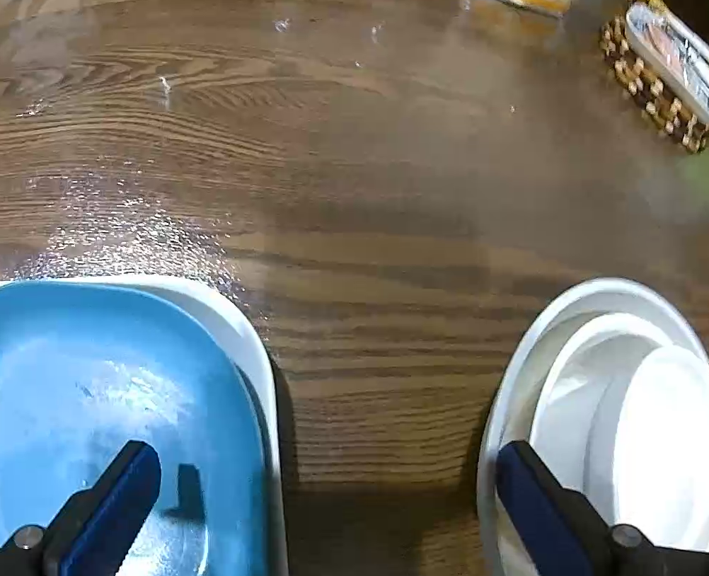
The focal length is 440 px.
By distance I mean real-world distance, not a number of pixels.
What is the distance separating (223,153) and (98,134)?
6.7 centimetres

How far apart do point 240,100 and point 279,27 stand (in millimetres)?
74

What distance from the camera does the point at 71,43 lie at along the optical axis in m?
0.198

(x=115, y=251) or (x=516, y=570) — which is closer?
(x=516, y=570)

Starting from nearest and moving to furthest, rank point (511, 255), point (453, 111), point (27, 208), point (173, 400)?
point (173, 400) → point (27, 208) → point (511, 255) → point (453, 111)

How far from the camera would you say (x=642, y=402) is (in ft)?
0.356

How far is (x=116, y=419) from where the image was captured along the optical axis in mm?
126

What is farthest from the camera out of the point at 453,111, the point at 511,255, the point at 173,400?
the point at 453,111

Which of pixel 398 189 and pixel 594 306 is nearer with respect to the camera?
pixel 594 306

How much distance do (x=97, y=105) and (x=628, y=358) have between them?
0.864 ft

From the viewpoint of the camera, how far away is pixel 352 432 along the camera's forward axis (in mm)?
157

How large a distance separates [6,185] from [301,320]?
0.162 meters

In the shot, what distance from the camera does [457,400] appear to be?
0.563 ft

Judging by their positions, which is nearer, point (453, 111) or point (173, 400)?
point (173, 400)

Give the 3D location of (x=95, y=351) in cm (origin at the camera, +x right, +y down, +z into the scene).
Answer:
(-8.8, 2.0, 12.8)

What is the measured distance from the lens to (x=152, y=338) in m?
0.125

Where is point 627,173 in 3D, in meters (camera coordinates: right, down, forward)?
(0.201, -0.088, 0.266)

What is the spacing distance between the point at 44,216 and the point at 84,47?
0.413 ft

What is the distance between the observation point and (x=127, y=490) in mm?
85

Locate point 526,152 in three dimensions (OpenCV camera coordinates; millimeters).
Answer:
(103, -83, 238)

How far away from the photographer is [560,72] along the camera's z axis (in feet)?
0.961

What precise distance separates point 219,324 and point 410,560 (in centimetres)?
11.5

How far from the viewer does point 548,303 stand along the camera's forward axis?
0.660 feet
